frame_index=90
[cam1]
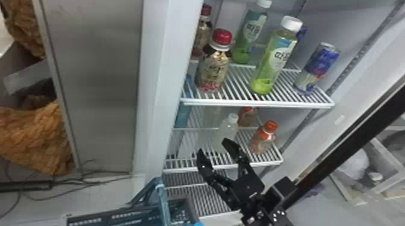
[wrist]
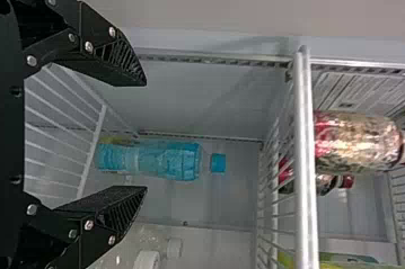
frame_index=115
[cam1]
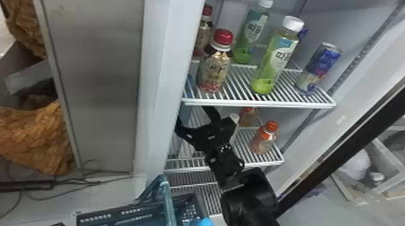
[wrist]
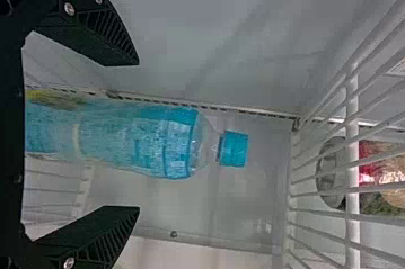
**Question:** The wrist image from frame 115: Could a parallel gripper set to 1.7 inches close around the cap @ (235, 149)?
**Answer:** yes

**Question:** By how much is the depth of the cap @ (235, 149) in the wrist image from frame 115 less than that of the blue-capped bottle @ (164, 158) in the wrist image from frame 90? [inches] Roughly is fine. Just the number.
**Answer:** 7

